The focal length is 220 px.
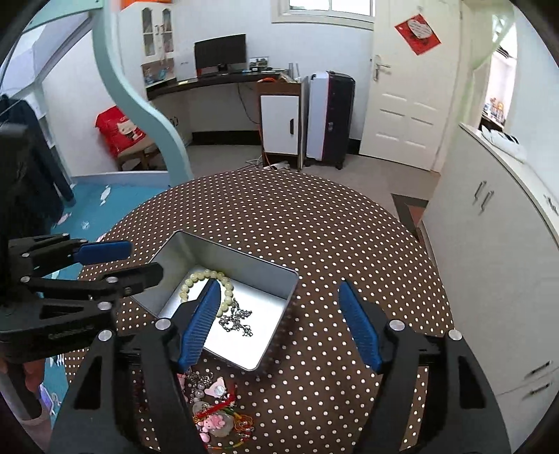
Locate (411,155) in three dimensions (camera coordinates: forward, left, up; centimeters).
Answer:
(179.2, -133.7, 73.1)

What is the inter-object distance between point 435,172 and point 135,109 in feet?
8.351

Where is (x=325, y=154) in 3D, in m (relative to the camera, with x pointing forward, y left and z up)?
(1.689, -0.387, 0.609)

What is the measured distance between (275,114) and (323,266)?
139.3cm

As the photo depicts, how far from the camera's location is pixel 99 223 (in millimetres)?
735

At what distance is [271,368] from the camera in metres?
0.183

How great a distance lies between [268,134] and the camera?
1.504 m

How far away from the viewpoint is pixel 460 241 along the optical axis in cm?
76.5

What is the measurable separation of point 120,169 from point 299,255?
6.475 ft

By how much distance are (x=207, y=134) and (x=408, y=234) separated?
244.2cm

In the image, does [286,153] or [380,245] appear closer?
[380,245]

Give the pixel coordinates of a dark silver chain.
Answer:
(237,319)

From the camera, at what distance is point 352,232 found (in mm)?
308

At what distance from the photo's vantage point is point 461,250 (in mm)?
751

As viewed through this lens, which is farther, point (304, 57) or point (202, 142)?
point (202, 142)

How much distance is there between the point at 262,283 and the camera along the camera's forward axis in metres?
0.230

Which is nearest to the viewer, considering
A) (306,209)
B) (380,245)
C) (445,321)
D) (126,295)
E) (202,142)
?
(126,295)

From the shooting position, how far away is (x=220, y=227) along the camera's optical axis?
1.058ft
